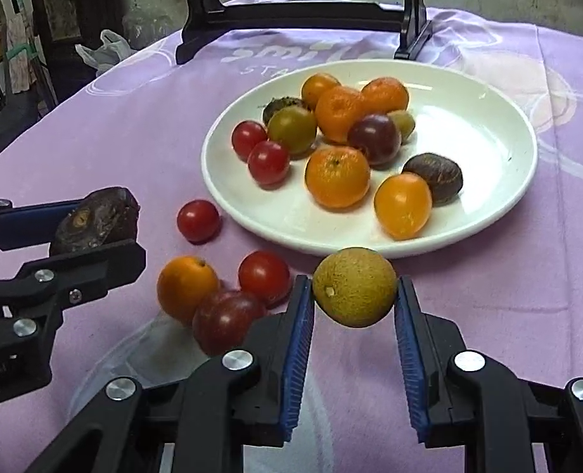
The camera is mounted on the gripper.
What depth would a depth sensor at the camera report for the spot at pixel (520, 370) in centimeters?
The depth is 16.7 cm.

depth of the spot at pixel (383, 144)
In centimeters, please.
That's 26.4 cm.

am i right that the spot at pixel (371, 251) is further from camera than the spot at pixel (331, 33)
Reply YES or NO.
NO.

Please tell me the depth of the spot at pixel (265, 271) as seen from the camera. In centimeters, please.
The spot at pixel (265, 271) sits about 21.5 cm away.

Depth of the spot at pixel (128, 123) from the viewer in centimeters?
Somewhere near 41.3 cm.

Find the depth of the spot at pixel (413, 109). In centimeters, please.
Approximately 32.9 cm.

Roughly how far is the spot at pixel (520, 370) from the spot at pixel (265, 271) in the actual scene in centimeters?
Estimated: 14.6 cm.

